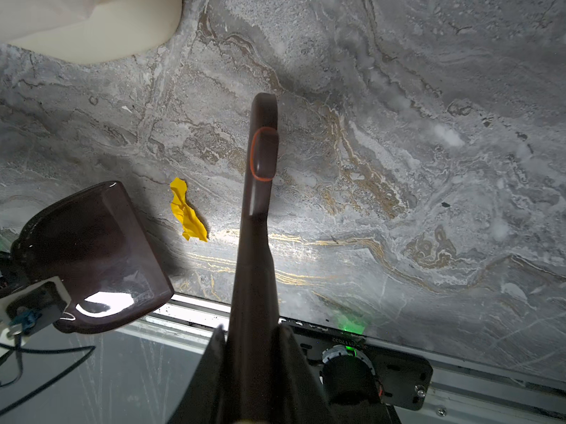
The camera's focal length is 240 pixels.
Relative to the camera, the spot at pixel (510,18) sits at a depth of 245 millimetres.
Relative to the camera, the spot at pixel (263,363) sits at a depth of 75 millimetres.
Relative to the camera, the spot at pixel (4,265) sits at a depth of 354 millimetres.
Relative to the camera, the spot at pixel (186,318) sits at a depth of 353 millimetres.
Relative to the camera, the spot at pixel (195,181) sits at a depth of 302 millimetres.
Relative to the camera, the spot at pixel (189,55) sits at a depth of 268 millimetres.
